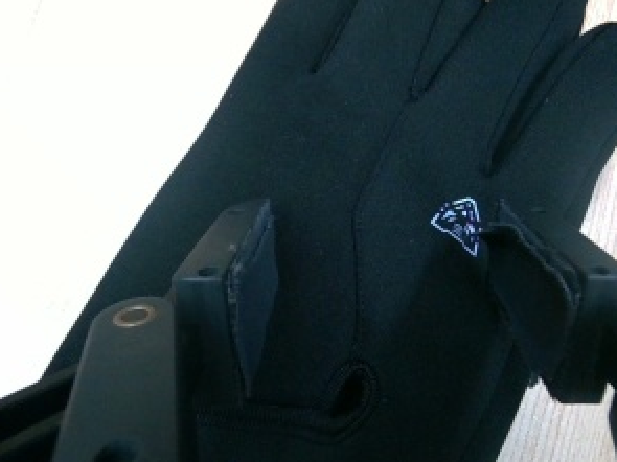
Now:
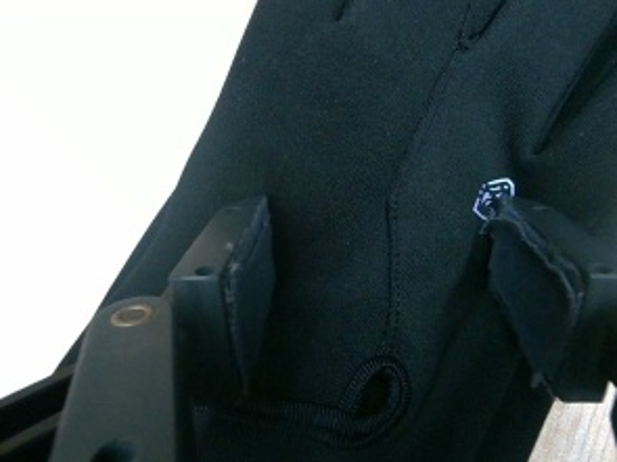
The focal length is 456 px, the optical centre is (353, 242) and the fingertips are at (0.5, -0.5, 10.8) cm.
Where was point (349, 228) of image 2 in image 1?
[322, 239]
